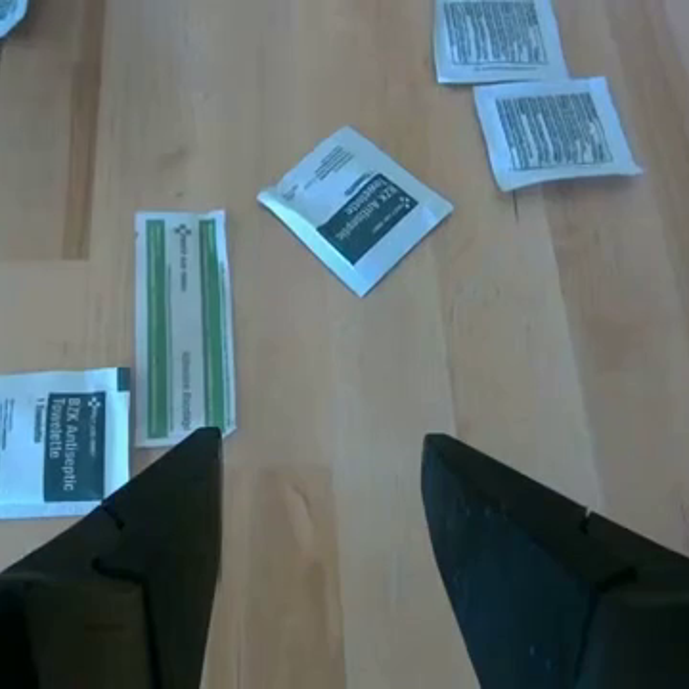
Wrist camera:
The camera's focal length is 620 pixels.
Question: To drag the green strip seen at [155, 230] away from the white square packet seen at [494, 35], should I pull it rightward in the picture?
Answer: no

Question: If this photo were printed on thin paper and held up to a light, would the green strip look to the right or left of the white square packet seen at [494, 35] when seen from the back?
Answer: right

